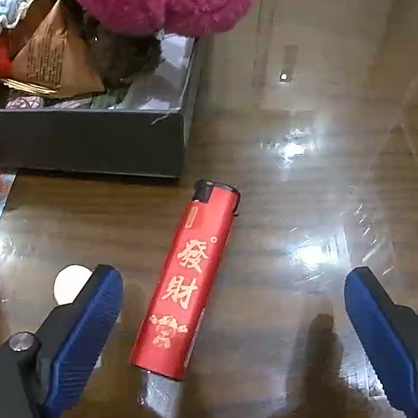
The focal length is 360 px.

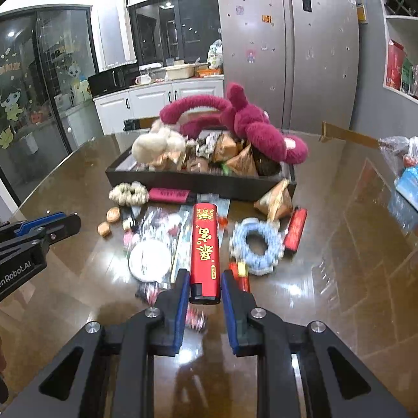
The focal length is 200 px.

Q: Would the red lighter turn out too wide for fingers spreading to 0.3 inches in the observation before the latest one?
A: Yes.
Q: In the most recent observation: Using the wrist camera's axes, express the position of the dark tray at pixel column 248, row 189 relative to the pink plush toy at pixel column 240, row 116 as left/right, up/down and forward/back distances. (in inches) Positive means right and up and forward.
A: (0.1, -4.9, -0.5)
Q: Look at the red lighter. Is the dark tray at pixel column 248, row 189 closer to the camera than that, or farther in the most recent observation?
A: farther
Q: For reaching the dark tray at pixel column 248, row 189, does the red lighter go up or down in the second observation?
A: up
